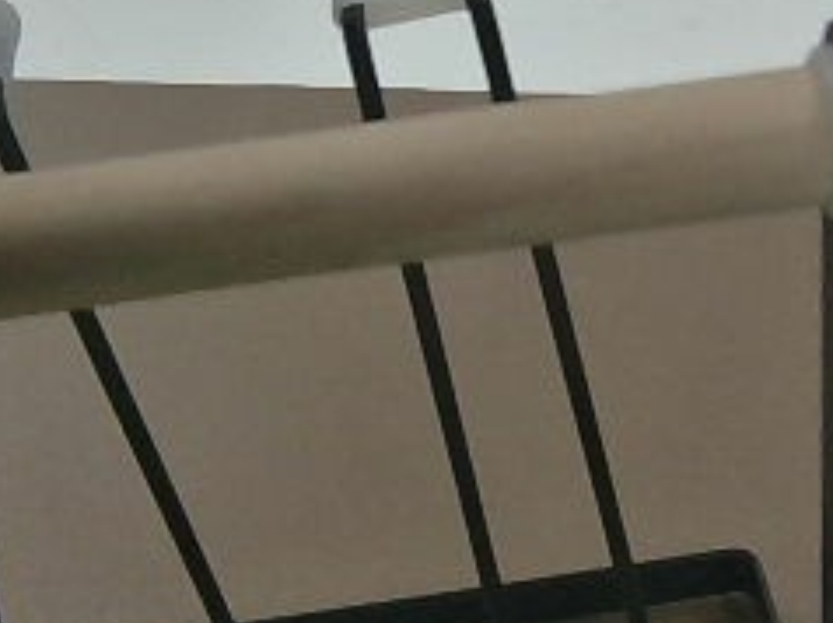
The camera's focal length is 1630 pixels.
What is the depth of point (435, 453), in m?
0.352
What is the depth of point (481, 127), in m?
0.154
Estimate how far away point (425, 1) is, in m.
0.212
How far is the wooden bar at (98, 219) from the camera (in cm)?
15.2
